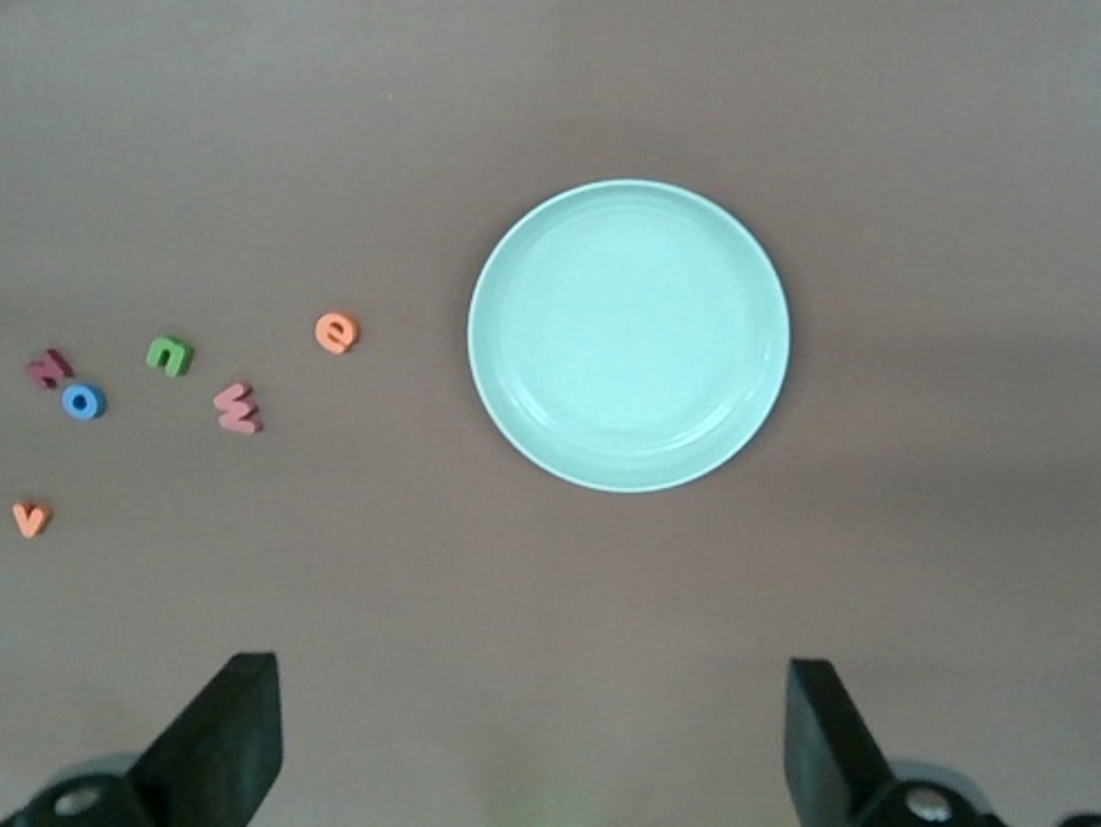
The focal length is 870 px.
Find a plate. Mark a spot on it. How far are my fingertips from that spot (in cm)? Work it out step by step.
Where the fingertips would meet: pixel (541, 678), depth ≈ 16.4 cm
Plate: pixel (629, 322), depth ≈ 55.1 cm
Forward = object depth − fingertip depth = 55.1 − 16.4 = 38.7 cm
Right of the fingertips ≈ 3.1 cm
Down from the fingertips ≈ -8.7 cm
Straight-line distance = √(forward² + right² + down²) = √(38.7² + 3.1² + (-8.7)²) = 39.8 cm
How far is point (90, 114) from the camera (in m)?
0.549
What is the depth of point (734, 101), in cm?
51.6
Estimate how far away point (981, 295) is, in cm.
53.4
